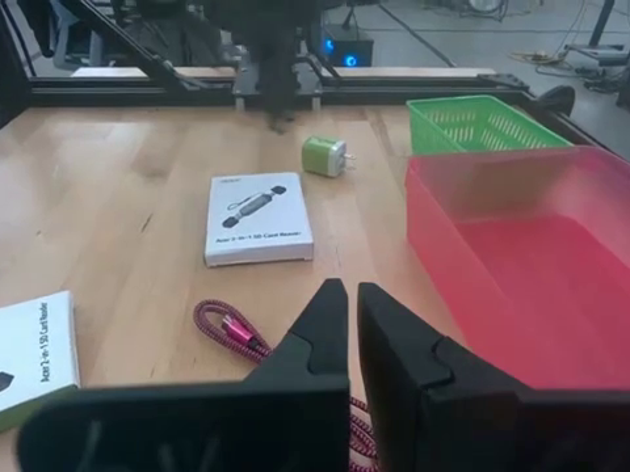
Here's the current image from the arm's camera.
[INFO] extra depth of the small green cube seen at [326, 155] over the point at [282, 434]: 401 millimeters.
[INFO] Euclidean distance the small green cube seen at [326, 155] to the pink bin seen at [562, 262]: 237 millimeters.
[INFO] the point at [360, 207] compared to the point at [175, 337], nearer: The point at [175, 337].
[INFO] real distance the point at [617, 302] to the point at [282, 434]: 354 millimeters.
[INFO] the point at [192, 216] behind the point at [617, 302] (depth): 81 millimeters.
